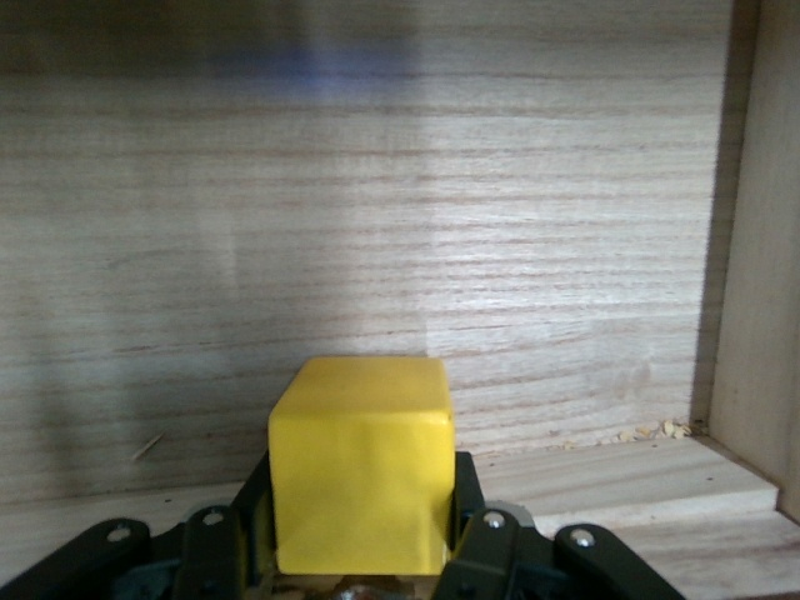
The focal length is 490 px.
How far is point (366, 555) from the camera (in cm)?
13.1
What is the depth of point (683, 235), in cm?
18.4
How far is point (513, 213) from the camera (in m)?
0.17
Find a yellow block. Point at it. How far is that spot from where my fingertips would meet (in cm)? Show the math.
Where the fingertips would meet: pixel (371, 478), depth ≈ 16.4 cm
Yellow block: pixel (363, 431), depth ≈ 12.6 cm
Ahead = object depth − fingertip depth = 12.6 − 16.4 = -3.8 cm
Right of the fingertips ≈ 0.0 cm
Down from the fingertips ≈ -2.6 cm
Total distance = √(ahead² + right² + down²) = √((-3.8)² + 0.0² + (-2.6)²) = 4.6 cm
